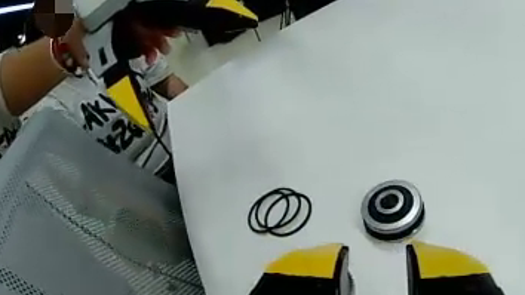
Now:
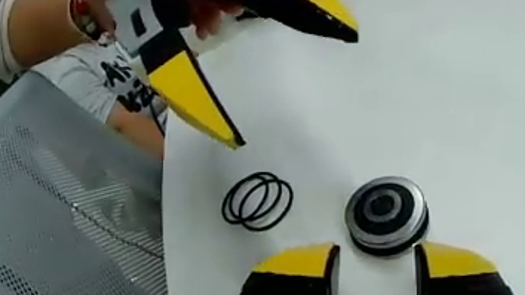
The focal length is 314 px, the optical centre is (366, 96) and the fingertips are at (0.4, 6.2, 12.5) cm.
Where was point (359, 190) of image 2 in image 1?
[371, 191]
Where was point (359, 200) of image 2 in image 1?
[371, 198]
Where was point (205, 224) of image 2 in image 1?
[234, 236]
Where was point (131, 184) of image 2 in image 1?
[145, 209]
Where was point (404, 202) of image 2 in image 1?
[405, 198]
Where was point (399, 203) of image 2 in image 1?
[402, 200]
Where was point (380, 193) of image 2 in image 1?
[387, 192]
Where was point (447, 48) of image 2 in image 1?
[422, 71]
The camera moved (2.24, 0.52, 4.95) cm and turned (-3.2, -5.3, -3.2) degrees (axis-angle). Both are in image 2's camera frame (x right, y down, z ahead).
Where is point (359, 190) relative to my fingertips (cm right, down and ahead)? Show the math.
Match in image 1: (371, 191)
Lens distortion: small
Without the rotation = (371, 191) rotated by (3.2, 5.3, 3.2) degrees = (395, 174)
Disparity in x = 395 - 359 = 36 px
Pixels from centre = 395 - 366 = 29 px
Depth = (focal length * move right - pixels from centre * move ahead) / disparity = (314 * 2.24 - 29 * 4.95) / 36 = (703.36 - 143.55) / 36 = 559.81 / 36 = 15.6 cm
Right of the camera ≈ -0.4 cm
Down from the camera ≈ 4.8 cm
From the fingertips = (right, down, depth) - fingertips = (-0.4, 4.8, 15.6) - (0.4, 6.2, 12.5) = (-0.8, -1.4, 3.1) cm
Would closing now pinch that exact spot? no
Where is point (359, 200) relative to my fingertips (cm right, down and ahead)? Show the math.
Match in image 1: (371, 198)
Lens distortion: small
Without the rotation = (371, 198) rotated by (3.2, 5.3, 3.2) degrees = (395, 180)
Disparity in x = 395 - 359 = 36 px
Pixels from centre = 395 - 366 = 29 px
Depth = (focal length * move right - pixels from centre * move ahead) / disparity = (314 * 2.24 - 29 * 4.95) / 36 = (703.36 - 143.55) / 36 = 559.81 / 36 = 15.6 cm
Right of the camera ≈ -0.4 cm
Down from the camera ≈ 5.3 cm
From the fingertips = (right, down, depth) - fingertips = (-0.4, 5.3, 15.6) - (0.4, 6.2, 12.5) = (-0.8, -0.9, 3.1) cm
Would closing now pinch that exact spot? no
